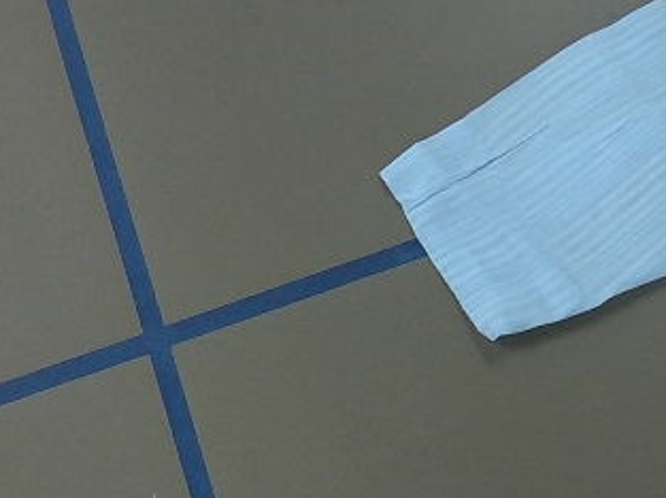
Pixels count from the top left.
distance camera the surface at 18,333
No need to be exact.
Approx. 0.48 meters
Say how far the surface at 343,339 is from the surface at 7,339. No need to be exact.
Approx. 0.15 meters
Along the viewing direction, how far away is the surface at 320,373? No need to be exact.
Approx. 0.45 meters
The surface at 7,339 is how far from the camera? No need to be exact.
Approx. 0.48 meters
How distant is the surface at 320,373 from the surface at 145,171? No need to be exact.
Approx. 0.13 meters
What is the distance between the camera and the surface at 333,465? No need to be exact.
Approx. 0.44 meters
